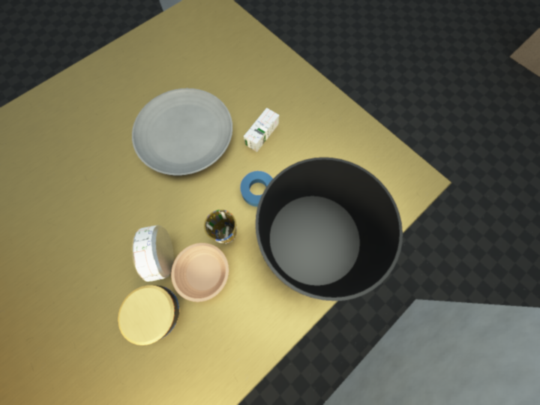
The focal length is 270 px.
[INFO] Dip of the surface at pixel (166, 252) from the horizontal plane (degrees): 90
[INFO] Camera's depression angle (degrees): 72
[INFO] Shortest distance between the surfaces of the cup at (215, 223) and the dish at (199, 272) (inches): 0.4
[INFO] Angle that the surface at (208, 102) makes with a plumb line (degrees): 69
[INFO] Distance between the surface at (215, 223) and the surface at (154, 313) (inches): 6.5
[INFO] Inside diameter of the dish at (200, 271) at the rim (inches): 3.3
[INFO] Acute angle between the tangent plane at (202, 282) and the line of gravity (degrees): 90
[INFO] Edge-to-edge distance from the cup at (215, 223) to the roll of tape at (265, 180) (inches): 2.0
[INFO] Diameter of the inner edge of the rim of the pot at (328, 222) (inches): 7.5
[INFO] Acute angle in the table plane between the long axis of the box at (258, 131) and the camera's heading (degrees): 33
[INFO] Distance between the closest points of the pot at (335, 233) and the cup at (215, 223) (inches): 1.3
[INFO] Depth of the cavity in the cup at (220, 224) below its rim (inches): 2.9
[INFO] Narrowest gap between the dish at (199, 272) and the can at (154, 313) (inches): 0.5
